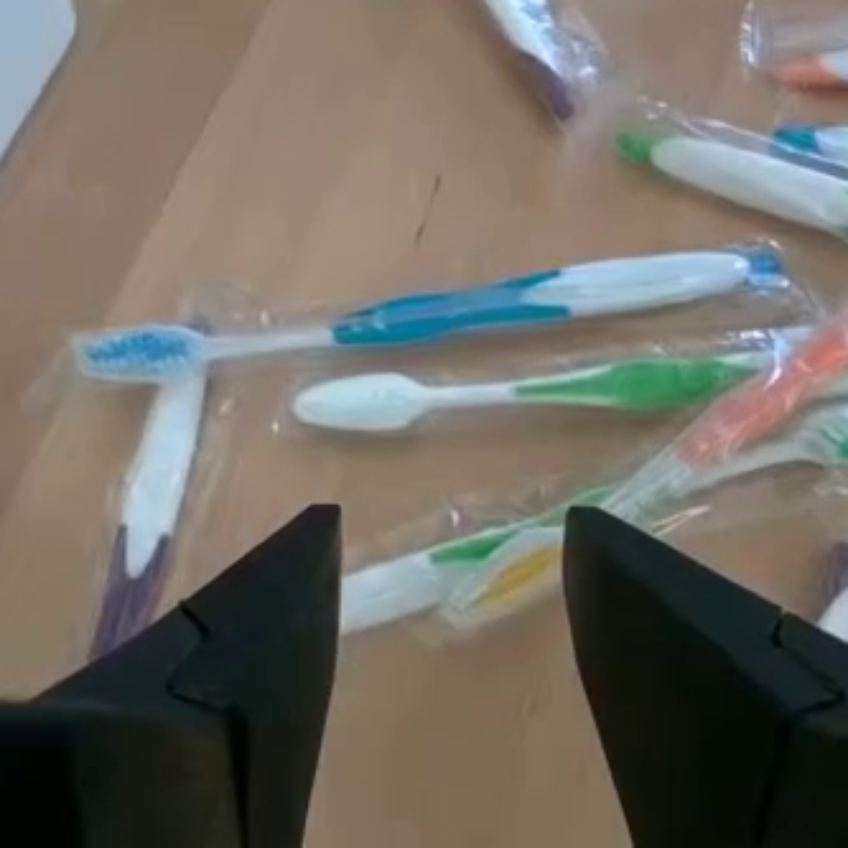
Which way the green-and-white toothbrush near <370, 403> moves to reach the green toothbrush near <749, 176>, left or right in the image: right.
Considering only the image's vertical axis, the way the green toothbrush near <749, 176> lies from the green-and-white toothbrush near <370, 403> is up.
